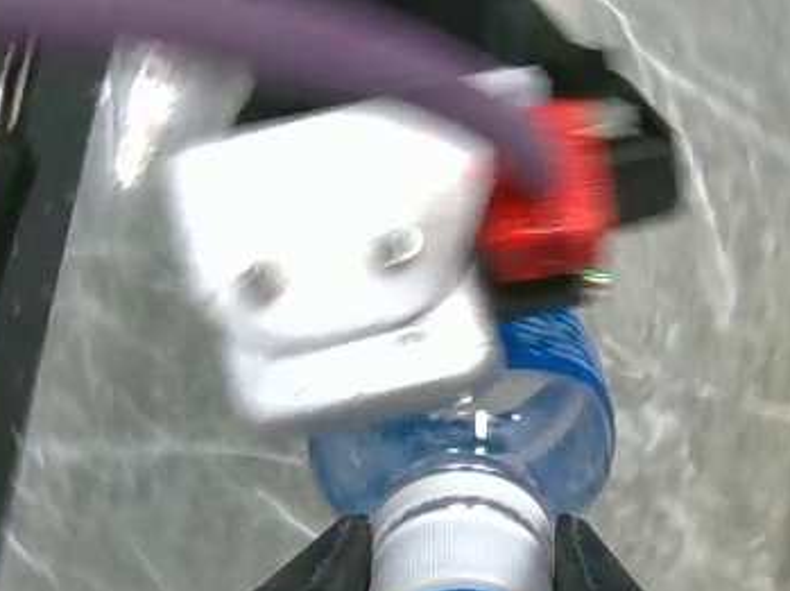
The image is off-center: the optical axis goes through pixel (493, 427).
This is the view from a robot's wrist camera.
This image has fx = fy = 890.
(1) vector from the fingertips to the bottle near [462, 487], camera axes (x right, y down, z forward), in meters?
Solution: [0.001, -0.009, -0.008]
